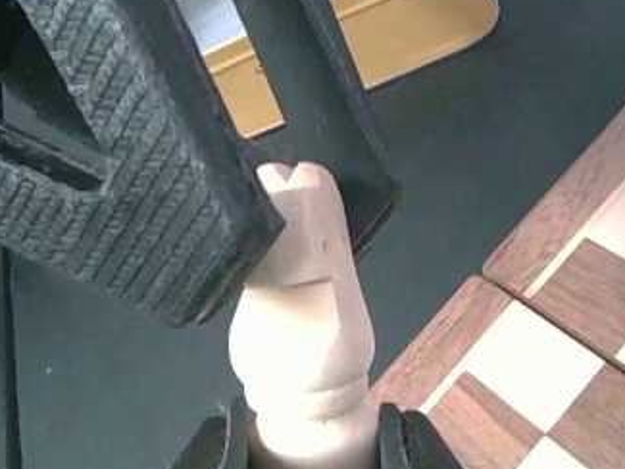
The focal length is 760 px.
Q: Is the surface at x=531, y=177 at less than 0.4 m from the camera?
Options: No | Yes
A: Yes
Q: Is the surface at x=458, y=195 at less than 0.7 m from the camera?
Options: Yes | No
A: Yes
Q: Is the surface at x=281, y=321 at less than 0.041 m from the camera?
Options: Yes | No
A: No
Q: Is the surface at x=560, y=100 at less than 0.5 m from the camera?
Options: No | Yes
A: Yes
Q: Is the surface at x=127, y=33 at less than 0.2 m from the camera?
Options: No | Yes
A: Yes
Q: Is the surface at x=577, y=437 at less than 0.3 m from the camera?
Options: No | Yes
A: Yes
